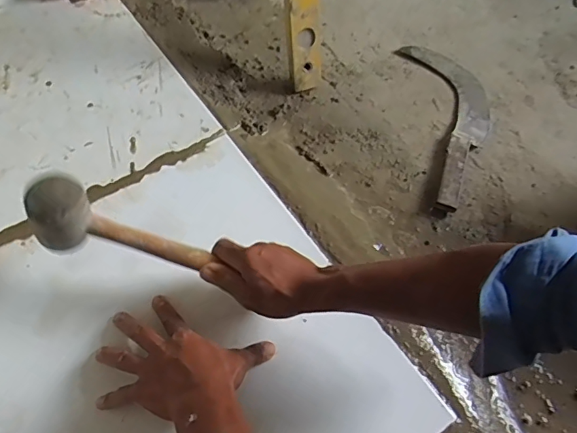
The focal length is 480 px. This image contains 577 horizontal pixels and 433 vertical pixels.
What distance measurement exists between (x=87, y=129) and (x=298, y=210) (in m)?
0.334

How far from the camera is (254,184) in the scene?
681 millimetres

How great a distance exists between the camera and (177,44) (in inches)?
32.14

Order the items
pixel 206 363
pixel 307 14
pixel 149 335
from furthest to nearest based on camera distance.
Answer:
pixel 307 14, pixel 149 335, pixel 206 363

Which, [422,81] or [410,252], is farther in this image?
[422,81]

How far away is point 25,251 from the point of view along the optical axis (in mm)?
598

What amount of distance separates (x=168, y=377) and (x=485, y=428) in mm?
365

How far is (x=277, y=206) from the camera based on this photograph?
2.183ft

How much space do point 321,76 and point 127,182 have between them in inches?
15.06

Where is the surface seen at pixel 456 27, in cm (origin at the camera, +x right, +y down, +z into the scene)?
(31.5, -35.4, 92.1)

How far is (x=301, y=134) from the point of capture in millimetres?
780

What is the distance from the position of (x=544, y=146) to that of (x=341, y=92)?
1.132 feet

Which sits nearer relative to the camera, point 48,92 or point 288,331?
point 288,331

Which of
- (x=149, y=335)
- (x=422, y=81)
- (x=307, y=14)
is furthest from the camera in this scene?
(x=422, y=81)

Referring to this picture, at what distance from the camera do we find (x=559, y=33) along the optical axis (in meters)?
0.926

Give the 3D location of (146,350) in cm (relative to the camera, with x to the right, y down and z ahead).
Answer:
(-15.5, 14.6, 51.1)

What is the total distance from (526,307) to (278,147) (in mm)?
466

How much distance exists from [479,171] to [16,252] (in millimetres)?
673

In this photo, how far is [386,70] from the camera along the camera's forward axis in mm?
869

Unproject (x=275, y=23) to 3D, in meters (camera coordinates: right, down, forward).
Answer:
(-0.024, -0.354, 0.898)

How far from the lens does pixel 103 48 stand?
79.5 cm

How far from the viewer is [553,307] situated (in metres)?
0.372

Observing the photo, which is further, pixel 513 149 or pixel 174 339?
pixel 513 149
